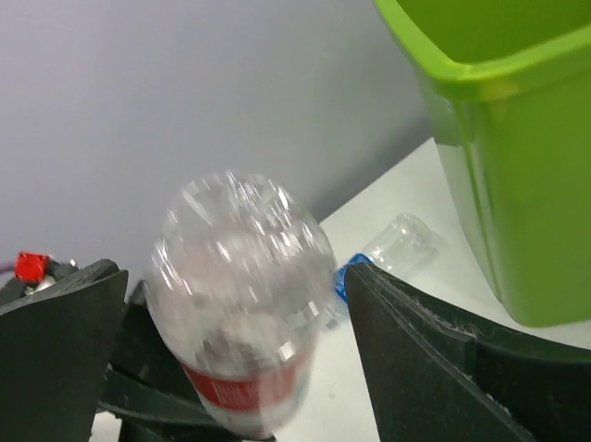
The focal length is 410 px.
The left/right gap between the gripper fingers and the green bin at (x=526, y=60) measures 17.6 centimetres right.
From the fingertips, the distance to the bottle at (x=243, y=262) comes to 3.2 centimetres.
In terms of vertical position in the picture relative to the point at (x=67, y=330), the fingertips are further up.
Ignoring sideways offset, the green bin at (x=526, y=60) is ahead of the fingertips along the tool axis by 14.8 centimetres.
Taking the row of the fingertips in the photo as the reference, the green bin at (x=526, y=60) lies above it.
